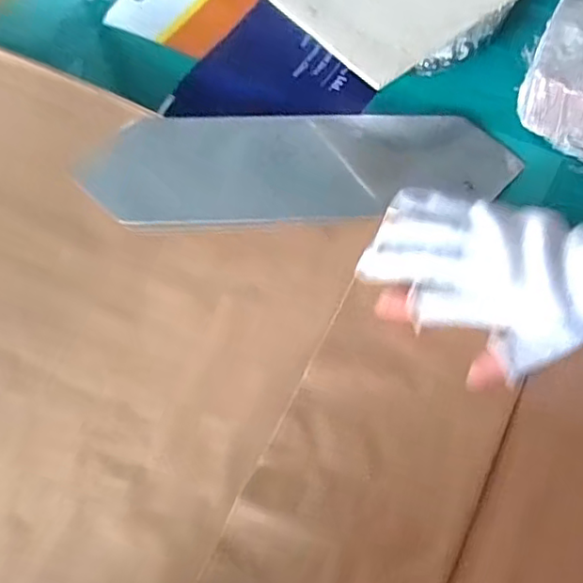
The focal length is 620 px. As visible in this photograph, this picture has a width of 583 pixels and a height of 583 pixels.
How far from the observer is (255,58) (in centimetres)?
56.3

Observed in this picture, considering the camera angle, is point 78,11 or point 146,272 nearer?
point 146,272

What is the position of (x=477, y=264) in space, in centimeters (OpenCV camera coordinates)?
(13.1, -1.8, 40.5)

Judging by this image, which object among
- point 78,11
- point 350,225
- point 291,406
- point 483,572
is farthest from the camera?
point 78,11

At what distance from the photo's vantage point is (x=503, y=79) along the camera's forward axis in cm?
50.6

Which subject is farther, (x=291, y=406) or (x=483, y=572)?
(x=291, y=406)

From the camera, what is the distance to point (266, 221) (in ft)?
1.59

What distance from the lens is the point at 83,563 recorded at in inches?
16.00

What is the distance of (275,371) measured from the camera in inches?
17.07

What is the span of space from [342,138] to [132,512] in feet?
1.02

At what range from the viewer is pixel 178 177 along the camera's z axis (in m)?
0.51

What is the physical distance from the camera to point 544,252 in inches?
15.21

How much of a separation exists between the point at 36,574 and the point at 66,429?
86 mm

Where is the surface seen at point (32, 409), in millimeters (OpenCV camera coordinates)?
(-160, 78, 454)

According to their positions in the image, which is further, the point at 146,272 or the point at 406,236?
the point at 146,272

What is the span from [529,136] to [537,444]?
25.2cm

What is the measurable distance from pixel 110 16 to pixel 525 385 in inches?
22.05

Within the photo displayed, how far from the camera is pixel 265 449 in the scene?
0.41 m

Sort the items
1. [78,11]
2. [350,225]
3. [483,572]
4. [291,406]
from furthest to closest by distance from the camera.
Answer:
[78,11] > [350,225] > [291,406] > [483,572]

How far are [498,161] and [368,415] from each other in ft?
0.75

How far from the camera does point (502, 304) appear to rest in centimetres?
39.1

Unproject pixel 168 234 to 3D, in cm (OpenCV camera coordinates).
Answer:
(-8.4, -4.3, 50.0)

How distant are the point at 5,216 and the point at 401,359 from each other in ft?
1.03
